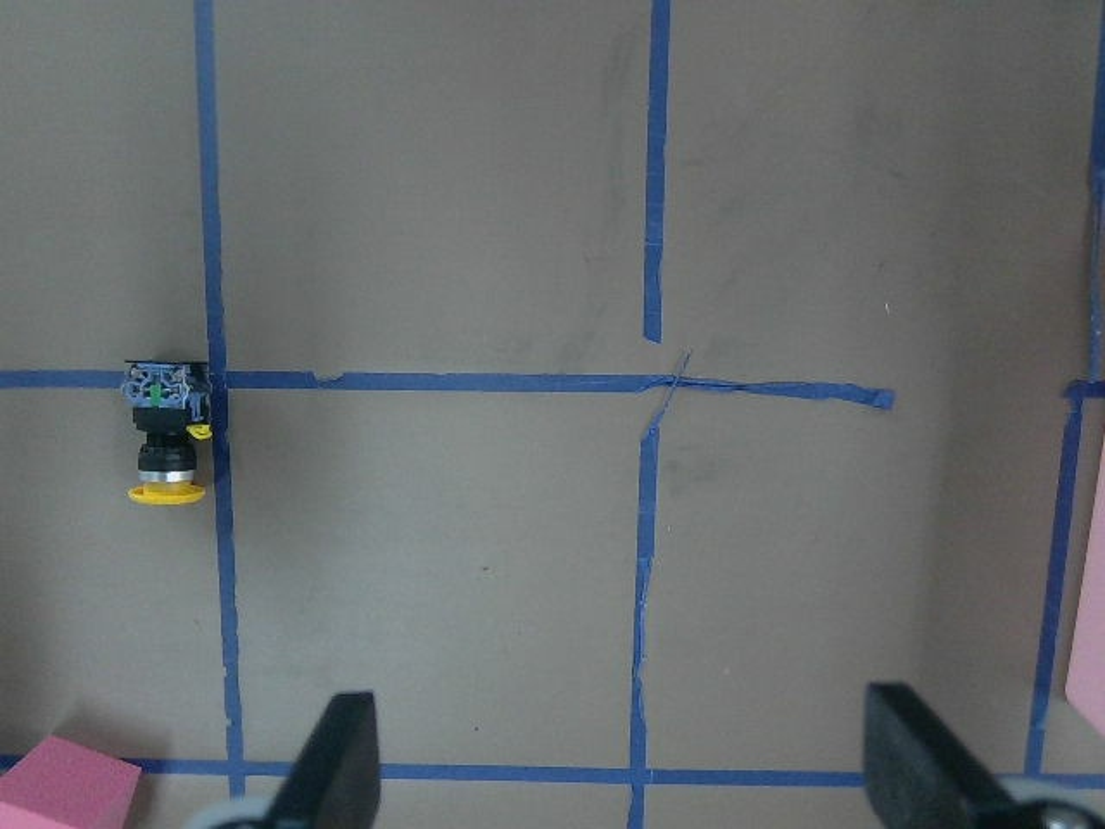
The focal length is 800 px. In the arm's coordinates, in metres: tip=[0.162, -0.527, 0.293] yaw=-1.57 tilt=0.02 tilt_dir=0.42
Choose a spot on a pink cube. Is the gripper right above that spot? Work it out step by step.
Pink cube: at (63, 786)
Where the gripper would land: (587, 475)
Error right in the picture: about -0.297 m
Error up in the picture: about -0.165 m
Picture right, in the arm's axes = (cos(yaw), sin(yaw)) = (cos(-1.57), sin(-1.57)) = (0.001, -1.000)
Picture up, in the arm's axes = (-sin(yaw), cos(yaw)) = (1.000, 0.001)
Move = error right * picture right + error up * picture up = -0.297 * (0.001, -1.000) + (-0.165) * (1.000, 0.001) = (-0.165, 0.297) m
Goal = tip + move = (0.162, -0.527) + (-0.165, 0.297) = (-0.003, -0.230) m
Distance to move = sqrt((-0.165)^2 + 0.297^2) = 0.340 m
Lined up (within 0.02 m)? 0.340 >= 0.02, so no
